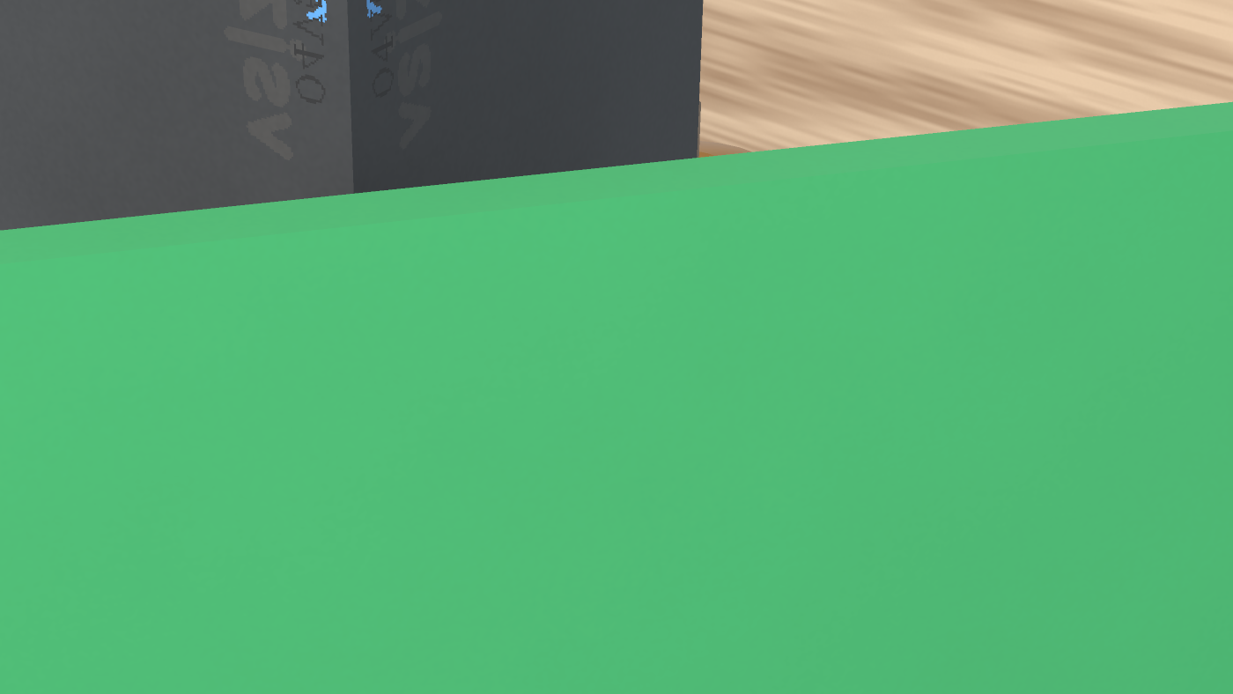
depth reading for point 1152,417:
23.9cm
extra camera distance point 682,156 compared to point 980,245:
5.2cm
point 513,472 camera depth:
21.8cm
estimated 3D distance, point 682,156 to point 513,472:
6.9cm
